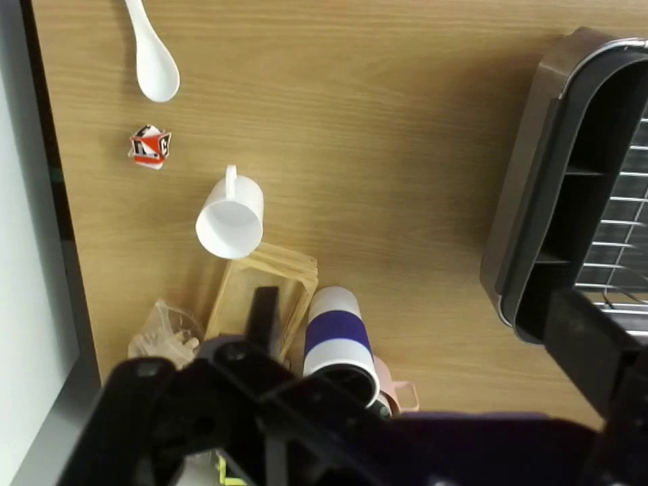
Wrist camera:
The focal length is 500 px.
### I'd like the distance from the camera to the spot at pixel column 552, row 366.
approximately 772 mm

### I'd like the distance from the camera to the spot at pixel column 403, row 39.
approximately 526 mm

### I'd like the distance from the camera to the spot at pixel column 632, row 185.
approximately 586 mm

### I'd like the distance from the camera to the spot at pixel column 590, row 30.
approximately 484 mm

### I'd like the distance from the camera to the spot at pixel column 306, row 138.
approximately 576 mm

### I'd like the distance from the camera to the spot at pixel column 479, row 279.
approximately 682 mm

